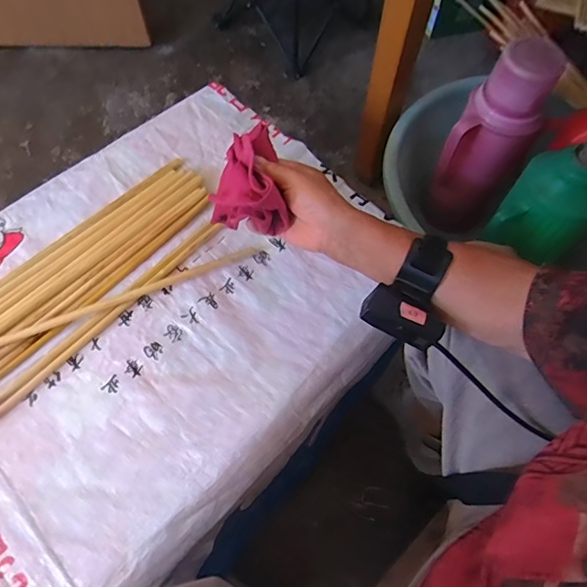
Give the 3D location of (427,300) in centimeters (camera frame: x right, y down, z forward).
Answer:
(11.6, 0.6, 40.4)

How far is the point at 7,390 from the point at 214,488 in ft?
0.82

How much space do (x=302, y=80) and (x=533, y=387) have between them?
0.89m

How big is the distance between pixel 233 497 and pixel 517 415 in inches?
11.38

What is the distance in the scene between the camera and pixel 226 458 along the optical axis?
18.60 inches

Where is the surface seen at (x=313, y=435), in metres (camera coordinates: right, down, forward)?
(0.025, 0.174, 0.573)

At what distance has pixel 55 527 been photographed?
17.70 inches

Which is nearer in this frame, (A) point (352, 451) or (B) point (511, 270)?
(B) point (511, 270)

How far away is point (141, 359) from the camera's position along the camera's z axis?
53.0 centimetres

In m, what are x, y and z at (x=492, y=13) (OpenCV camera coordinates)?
(0.355, -0.500, 0.833)

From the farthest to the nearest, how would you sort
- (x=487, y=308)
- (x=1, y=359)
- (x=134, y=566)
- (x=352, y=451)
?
1. (x=352, y=451)
2. (x=1, y=359)
3. (x=134, y=566)
4. (x=487, y=308)

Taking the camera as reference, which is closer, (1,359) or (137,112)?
(1,359)

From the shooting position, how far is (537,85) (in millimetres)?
610

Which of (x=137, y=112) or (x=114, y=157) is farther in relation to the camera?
(x=137, y=112)

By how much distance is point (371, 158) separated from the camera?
93.2 centimetres

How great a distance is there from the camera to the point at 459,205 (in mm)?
827

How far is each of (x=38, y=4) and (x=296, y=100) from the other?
2.014 ft

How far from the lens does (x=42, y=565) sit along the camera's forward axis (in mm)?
435

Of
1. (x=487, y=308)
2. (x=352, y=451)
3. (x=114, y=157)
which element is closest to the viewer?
(x=487, y=308)

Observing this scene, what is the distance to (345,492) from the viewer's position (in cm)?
71.9

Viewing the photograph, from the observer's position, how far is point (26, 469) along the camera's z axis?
18.77 inches

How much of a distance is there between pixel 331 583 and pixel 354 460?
0.559ft

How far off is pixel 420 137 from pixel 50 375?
0.66 m
